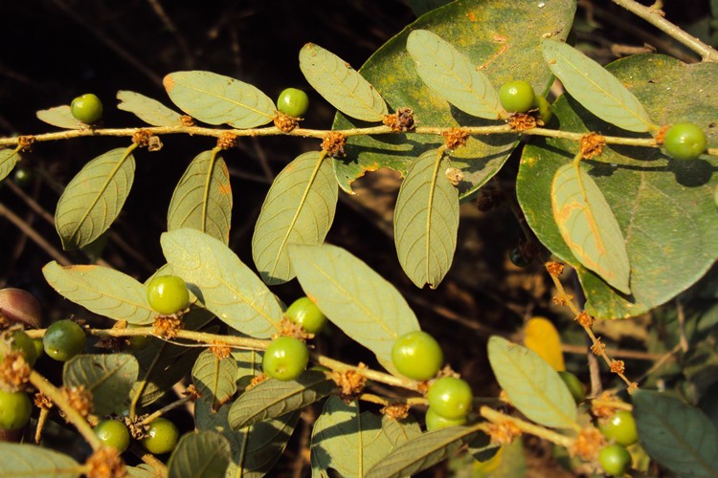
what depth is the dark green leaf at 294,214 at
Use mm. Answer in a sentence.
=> Seen from the camera, the dark green leaf at 294,214 lies at a depth of 117 mm.
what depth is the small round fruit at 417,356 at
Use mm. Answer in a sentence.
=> Seen from the camera, the small round fruit at 417,356 lies at a depth of 96 mm.
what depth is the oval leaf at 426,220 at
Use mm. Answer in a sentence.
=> Seen from the camera, the oval leaf at 426,220 lies at a depth of 114 mm.
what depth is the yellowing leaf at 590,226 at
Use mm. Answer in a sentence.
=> Seen from the camera, the yellowing leaf at 590,226 lies at a depth of 107 mm.
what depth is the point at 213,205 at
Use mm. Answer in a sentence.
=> Seen from the camera, the point at 213,205 lies at a depth of 122 mm.
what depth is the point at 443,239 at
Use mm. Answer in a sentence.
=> Seen from the camera, the point at 443,239 lies at a depth of 114 mm.
